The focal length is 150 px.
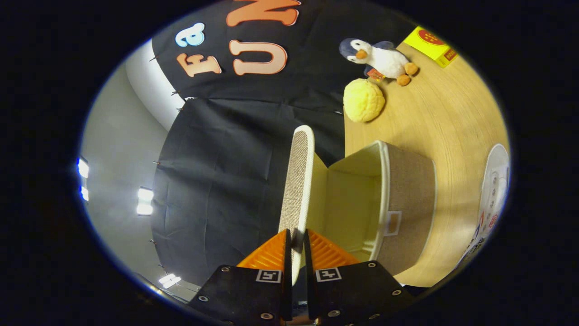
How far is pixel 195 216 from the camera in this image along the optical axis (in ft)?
2.79

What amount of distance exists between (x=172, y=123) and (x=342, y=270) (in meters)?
1.53

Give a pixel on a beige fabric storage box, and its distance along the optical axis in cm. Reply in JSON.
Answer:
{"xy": [409, 199], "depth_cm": 17.5}

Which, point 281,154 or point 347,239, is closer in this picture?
point 347,239

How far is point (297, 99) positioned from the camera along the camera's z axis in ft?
3.01

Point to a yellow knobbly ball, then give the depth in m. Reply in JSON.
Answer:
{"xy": [363, 99], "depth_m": 0.383}

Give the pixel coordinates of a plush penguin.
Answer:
(382, 56)

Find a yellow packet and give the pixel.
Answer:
(432, 45)

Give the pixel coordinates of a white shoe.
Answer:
(493, 189)

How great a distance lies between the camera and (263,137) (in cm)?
97.4

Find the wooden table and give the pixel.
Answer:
(452, 127)

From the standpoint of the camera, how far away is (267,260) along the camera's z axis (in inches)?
3.43

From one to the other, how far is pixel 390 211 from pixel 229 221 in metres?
0.97

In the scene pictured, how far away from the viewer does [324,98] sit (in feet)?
2.92

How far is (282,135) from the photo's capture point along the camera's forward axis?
0.99m

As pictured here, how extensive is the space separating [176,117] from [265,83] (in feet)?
2.94

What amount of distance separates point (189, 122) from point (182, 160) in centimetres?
36.5

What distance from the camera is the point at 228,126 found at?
0.97 meters

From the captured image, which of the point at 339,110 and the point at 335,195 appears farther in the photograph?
the point at 339,110

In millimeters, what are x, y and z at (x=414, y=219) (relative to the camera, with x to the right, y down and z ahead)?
(197, 96, 171)

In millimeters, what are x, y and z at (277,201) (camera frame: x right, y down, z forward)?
(-112, 236, 925)

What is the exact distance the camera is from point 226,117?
0.96m
